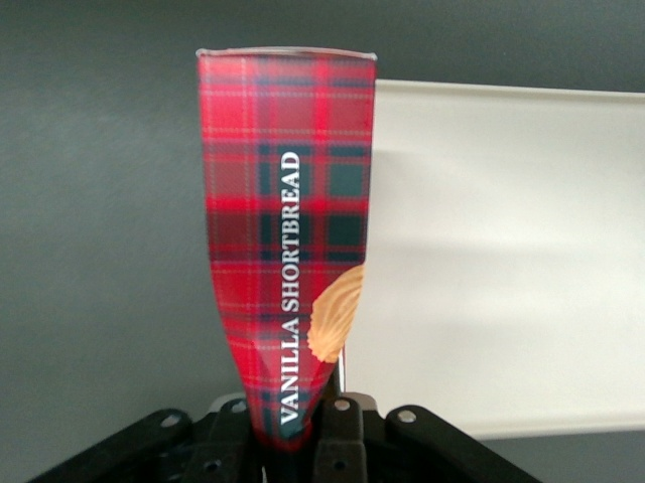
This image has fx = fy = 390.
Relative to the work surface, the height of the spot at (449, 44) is 0.000m.
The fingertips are 0.121m off the work surface.
